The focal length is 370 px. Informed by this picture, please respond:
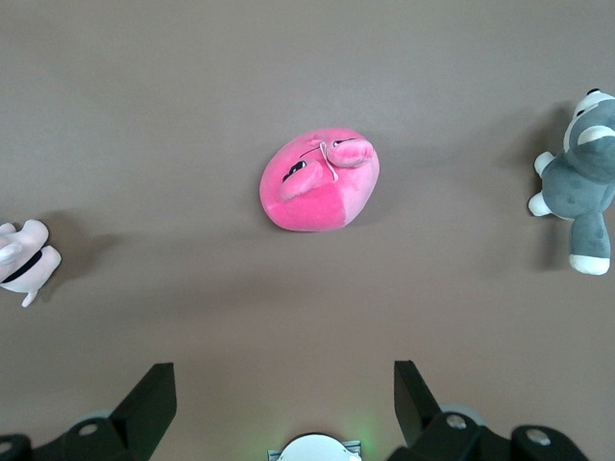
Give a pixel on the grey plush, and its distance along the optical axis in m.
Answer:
(577, 183), 0.567 m

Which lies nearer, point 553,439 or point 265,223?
point 553,439

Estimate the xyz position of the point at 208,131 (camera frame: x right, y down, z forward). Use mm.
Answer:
(-170, -168, 619)

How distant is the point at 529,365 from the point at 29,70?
1.026 m

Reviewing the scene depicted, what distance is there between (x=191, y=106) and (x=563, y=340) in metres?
0.804

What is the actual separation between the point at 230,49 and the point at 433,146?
37.4 cm

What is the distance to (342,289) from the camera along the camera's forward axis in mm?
675

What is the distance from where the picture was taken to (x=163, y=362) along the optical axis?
27.12 inches

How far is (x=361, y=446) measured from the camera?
735mm

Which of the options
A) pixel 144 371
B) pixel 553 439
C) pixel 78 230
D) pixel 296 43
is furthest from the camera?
pixel 144 371

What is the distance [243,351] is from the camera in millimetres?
690

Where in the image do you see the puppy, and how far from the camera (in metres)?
[24,260], 0.577 metres

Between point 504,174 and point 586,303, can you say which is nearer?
point 504,174

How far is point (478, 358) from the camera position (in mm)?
708

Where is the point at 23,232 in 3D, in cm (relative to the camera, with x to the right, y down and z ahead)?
(-46.4, 0.1, 59.6)

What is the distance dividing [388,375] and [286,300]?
24.6cm

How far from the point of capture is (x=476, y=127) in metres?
0.630

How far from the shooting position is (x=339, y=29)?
59.6 centimetres

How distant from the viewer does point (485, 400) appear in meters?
0.724
